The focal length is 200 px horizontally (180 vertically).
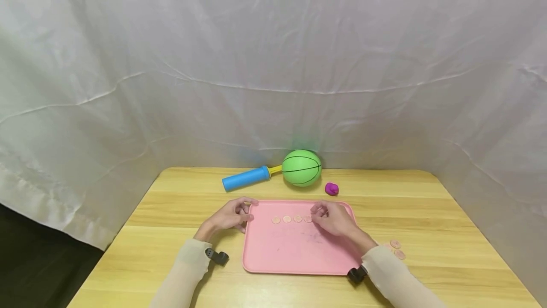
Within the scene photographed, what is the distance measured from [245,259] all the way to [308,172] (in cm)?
32.2

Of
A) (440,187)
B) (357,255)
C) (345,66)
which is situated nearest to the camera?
(345,66)

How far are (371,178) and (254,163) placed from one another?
43.5cm

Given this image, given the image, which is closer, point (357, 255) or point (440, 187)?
point (357, 255)

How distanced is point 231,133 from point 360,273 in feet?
1.74

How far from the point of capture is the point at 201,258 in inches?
17.88

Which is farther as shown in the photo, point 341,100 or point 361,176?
point 361,176

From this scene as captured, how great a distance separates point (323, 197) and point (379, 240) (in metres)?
0.20

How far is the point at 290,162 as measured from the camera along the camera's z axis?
669 millimetres

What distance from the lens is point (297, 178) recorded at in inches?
26.17

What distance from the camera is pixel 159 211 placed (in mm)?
645

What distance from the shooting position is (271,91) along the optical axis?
1.744 feet

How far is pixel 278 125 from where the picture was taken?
0.62m

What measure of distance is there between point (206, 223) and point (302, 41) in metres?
0.51

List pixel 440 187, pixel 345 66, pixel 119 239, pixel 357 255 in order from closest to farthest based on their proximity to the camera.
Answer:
pixel 345 66, pixel 357 255, pixel 119 239, pixel 440 187

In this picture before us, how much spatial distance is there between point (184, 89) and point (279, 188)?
1.472 ft

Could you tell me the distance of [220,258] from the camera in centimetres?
51.0

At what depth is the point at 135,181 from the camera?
0.66m

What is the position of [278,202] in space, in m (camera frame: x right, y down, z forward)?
(0.020, 0.174, 0.663)

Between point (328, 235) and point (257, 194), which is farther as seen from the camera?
point (257, 194)

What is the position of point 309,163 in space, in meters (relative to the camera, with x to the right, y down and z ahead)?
(0.117, 0.032, 0.646)

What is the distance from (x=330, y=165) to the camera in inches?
30.46

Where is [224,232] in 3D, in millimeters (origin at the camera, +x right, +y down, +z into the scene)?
(-135, 243, 573)
